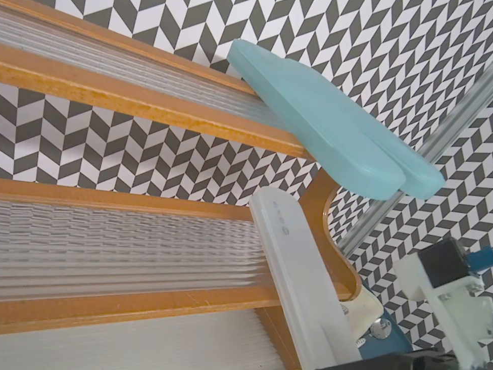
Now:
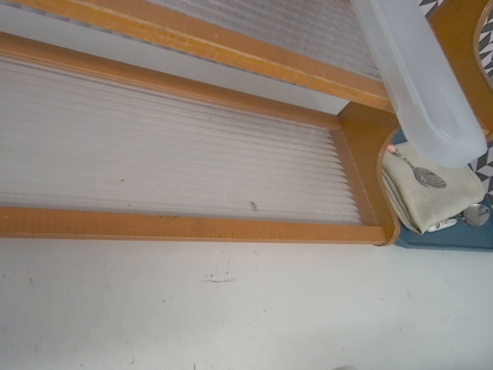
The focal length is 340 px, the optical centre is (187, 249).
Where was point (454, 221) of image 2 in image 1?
[363, 340]
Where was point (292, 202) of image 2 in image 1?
[217, 367]
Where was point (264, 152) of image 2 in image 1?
[187, 325]
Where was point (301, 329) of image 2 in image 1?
out of view
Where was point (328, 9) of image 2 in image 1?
[207, 233]
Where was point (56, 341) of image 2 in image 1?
out of view
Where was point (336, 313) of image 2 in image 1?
out of view
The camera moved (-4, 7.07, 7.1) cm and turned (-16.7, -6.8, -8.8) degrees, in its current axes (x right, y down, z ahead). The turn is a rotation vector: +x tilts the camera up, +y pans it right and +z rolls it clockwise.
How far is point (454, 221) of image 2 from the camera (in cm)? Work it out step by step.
Same point in image 1: (363, 340)
Lens distortion: small, but non-square pixels can throw off triangulation
Estimated depth ≈ 52.4 cm
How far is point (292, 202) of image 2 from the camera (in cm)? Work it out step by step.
Same point in image 1: (217, 367)
Lens distortion: small, but non-square pixels can throw off triangulation
Estimated depth ≈ 39.0 cm
